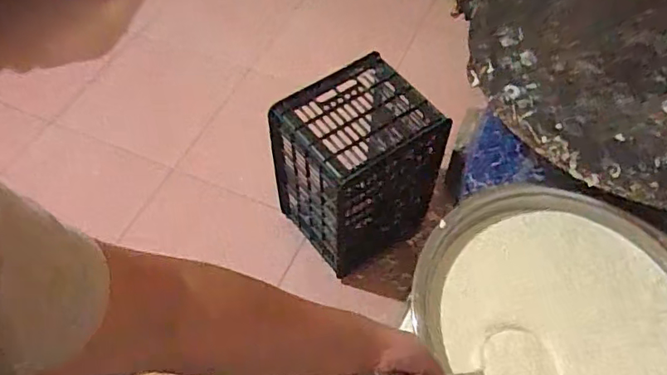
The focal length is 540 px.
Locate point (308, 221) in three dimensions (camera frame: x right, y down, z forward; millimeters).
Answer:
(-68, 90, 1465)

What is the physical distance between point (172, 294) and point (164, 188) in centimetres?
139.3

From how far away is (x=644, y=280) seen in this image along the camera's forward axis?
2.548ft

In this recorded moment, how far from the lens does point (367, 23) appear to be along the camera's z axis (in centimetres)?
232.3

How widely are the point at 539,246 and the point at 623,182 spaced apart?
0.149m

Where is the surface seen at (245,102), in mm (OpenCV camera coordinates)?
(-302, -291, 1863)

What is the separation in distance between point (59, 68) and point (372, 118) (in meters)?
1.257

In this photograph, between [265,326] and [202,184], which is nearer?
[265,326]

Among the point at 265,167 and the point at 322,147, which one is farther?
the point at 265,167

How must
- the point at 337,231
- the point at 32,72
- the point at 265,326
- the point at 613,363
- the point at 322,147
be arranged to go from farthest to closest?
1. the point at 32,72
2. the point at 337,231
3. the point at 322,147
4. the point at 613,363
5. the point at 265,326

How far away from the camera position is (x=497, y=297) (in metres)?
0.793

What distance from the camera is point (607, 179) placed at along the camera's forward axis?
0.781 metres

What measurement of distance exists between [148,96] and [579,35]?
1473 millimetres

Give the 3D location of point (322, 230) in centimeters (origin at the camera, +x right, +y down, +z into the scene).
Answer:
(-3.0, 11.3, 144.1)

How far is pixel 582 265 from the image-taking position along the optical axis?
2.644 ft

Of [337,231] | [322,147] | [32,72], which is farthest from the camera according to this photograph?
[32,72]

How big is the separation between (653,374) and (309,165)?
79.6 cm

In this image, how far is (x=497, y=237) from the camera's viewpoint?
83.6 centimetres

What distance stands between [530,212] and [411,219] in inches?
25.33

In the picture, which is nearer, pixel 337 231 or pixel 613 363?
pixel 613 363

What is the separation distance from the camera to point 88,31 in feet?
6.107

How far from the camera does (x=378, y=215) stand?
1398mm

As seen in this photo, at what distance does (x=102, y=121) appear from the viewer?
1.898 metres
